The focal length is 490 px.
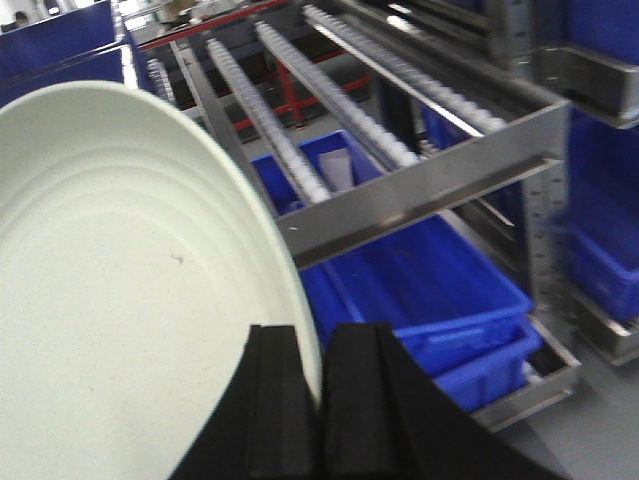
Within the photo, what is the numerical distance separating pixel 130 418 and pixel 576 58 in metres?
0.826

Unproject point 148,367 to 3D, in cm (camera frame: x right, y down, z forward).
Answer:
(-6.0, 5.1, 17.9)

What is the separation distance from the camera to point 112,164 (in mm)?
178

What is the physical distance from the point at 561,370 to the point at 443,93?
24.38 inches

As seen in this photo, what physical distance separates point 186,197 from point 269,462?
4.22 inches

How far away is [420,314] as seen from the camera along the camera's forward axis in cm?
108.5

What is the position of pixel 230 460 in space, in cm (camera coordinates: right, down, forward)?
(-1.3, 3.4, 7.3)

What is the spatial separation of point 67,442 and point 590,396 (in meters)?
1.144

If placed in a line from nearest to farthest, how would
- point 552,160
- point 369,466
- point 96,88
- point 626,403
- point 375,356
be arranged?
point 369,466 < point 375,356 < point 96,88 < point 552,160 < point 626,403

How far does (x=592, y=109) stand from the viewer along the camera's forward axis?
0.807 metres

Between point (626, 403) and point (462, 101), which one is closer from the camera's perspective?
point (462, 101)

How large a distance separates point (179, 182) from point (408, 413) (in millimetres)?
113

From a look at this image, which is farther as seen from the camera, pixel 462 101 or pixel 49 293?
pixel 462 101

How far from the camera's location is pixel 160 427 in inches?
6.89

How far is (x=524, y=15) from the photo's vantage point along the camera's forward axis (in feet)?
2.440

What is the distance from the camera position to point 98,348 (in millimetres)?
186

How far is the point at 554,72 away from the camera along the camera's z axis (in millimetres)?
817

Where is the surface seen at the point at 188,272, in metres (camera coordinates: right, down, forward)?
(-0.045, 0.017, 0.173)

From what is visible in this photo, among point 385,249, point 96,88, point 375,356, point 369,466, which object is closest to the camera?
point 369,466

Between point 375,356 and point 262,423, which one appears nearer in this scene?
point 262,423

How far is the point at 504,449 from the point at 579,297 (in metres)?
1.214

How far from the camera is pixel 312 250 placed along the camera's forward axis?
2.221ft

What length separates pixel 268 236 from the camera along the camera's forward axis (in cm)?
12.4
